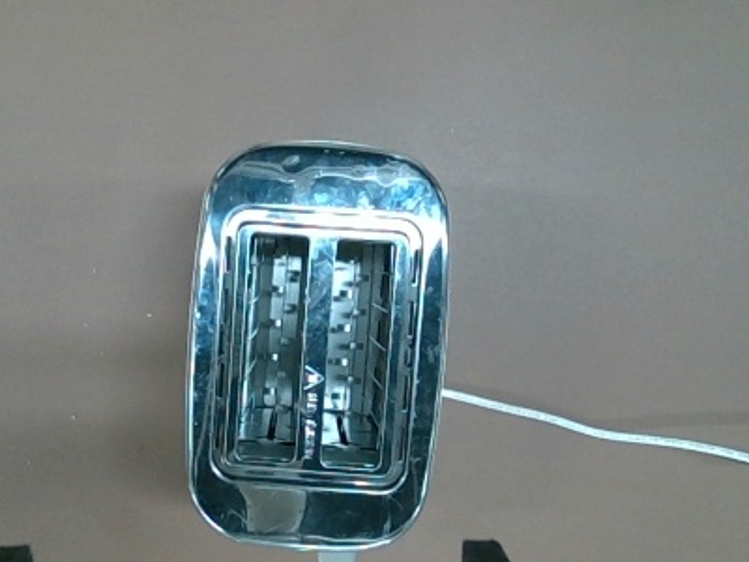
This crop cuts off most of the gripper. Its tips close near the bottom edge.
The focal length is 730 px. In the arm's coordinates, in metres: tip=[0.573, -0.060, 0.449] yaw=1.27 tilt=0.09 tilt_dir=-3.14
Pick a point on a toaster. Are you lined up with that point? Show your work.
Toaster: at (315, 343)
Going straight down, the gripper lands at: (288, 370)
Error right in the image ≈ 0.017 m
Error up in the image ≈ 0.019 m
Image right, in the arm's axes = (cos(yaw), sin(yaw)) = (cos(1.27), sin(1.27)) = (0.296, 0.955)
Image up, in the arm's axes = (-sin(yaw), cos(yaw)) = (-0.955, 0.296)
Move = error right × image right + error up × image up = 0.017 × (0.296, 0.955) + 0.019 × (-0.955, 0.296) = (-0.013, 0.022) m
Goal = tip + move = (0.573, -0.060) + (-0.013, 0.022) = (0.560, -0.038) m
Distance to move = √((-0.013)² + 0.022²) = 0.026 m
Lined up (within 0.02 m)? 0.026 ≥ 0.02, so no
